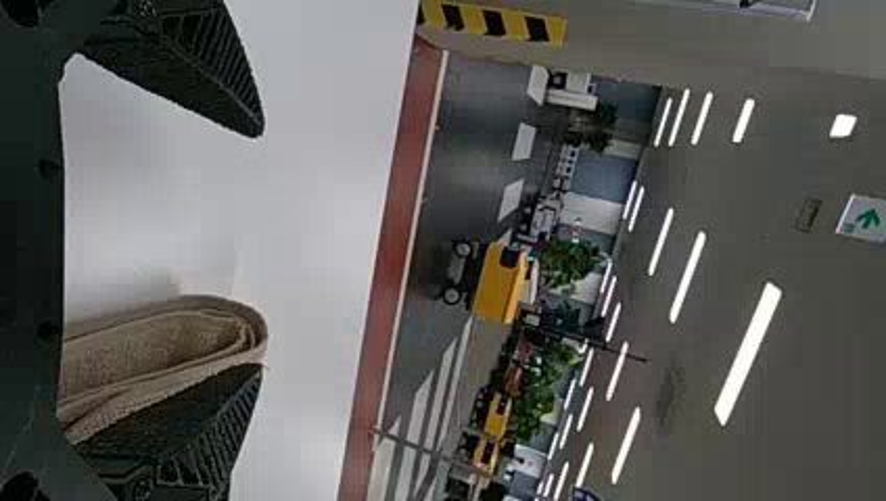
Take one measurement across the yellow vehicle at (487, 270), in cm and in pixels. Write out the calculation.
True span: about 72.2 cm
Opposite edges: (477, 314), (495, 243)
Span in the image = sqrt((495 - 477)^2 + (314 - 243)^2) = 73 px
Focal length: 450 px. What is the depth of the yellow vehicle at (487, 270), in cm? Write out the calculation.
Depth = focal length * true span / span in the image = 450 * 72.2 / 73 = 445.1 cm
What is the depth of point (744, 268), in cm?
432.6
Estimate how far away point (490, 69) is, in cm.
428.2
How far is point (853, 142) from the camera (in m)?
3.06
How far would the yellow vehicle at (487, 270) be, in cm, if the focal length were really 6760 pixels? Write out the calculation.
Depth = focal length * true span / span in the image = 6760 * 72.2 / 73 = 6685.9 cm
